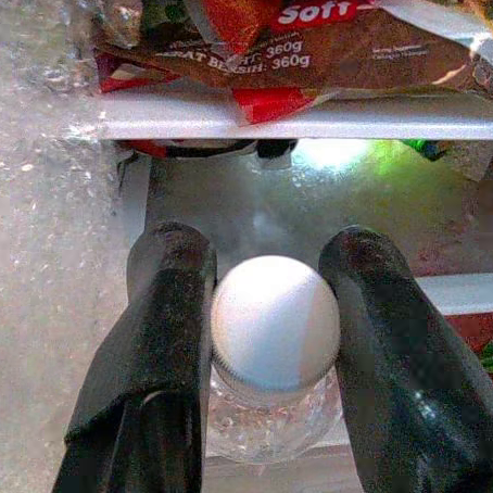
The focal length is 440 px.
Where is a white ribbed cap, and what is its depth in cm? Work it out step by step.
Pixel: (275, 313)
Endpoints: (275, 256), (275, 391)
Size in the image = 391 − 256 = 135 px
Real size ≈ 2.5 cm
Distance = focal length × real size / size in the image = 440 × 2.5 / 135 = 8.1 cm
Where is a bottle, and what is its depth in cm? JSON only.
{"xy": [275, 403], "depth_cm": 8.0}
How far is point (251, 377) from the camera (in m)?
0.077
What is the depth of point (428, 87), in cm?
20.4
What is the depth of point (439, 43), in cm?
19.6
